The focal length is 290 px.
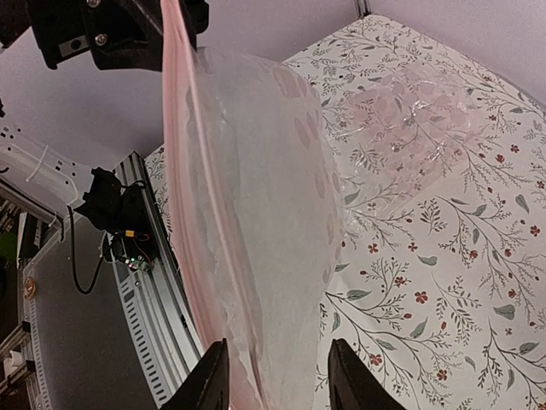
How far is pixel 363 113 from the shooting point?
0.484 meters

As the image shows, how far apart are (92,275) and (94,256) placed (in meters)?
0.044

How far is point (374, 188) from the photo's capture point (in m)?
0.413

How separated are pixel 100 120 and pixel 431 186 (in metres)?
0.678

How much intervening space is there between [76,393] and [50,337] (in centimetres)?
16.6

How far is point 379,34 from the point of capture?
0.582 m

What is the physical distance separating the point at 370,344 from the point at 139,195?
50.9 centimetres

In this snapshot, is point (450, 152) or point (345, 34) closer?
point (450, 152)

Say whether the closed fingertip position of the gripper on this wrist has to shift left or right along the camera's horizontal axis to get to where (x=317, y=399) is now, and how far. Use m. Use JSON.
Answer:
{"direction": "right", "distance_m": 0.053}

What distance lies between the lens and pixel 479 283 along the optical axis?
30.0 centimetres

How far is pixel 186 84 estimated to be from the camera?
7.1 centimetres

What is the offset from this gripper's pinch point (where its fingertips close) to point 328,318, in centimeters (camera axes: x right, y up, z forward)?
(6.9, -9.5, 25.7)

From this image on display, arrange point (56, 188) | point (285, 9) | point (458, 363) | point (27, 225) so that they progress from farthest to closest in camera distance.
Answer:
1. point (27, 225)
2. point (285, 9)
3. point (56, 188)
4. point (458, 363)

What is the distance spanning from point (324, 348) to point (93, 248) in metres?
0.526

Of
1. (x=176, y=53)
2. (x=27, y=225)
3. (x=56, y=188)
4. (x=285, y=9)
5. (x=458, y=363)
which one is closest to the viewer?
(x=176, y=53)

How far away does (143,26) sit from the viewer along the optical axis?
0.080 metres

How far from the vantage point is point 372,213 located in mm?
397

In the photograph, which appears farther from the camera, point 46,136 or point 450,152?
point 46,136

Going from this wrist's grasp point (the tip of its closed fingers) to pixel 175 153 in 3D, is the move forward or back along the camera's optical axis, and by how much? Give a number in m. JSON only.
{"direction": "back", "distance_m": 0.020}

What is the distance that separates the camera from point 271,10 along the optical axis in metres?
0.580

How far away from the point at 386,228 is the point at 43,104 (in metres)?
0.706

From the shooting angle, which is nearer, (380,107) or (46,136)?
(380,107)

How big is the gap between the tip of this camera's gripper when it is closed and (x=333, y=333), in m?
0.281

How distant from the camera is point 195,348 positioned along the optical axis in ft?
1.265

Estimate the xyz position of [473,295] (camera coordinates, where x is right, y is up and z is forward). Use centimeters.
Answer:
(25.3, -11.7, 29.6)

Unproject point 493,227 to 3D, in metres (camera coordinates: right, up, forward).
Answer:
(0.303, -0.033, 0.322)

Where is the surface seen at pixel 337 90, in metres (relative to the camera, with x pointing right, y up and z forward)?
(0.123, 0.220, 0.531)
